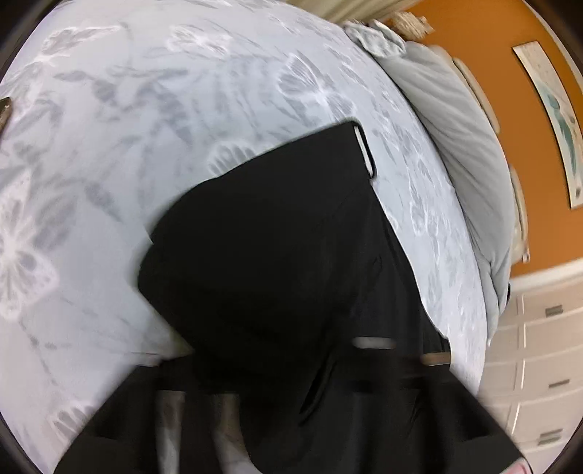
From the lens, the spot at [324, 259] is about 152 millimeters away.
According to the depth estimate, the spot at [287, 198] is 143 millimeters from the camera.
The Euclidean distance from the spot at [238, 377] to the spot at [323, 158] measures 169 millimeters.
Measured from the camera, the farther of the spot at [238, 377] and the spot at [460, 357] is the spot at [460, 357].
